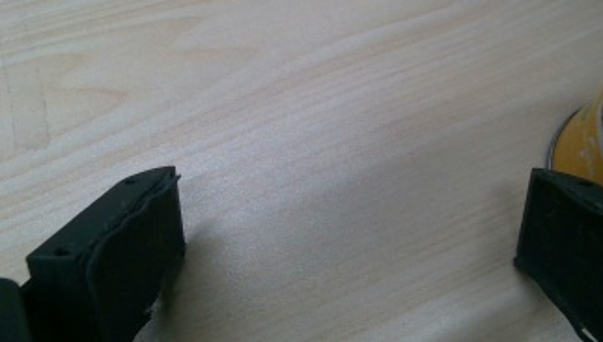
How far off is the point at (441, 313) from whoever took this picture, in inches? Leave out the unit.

3.8

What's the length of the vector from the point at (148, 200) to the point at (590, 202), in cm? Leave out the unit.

8.1

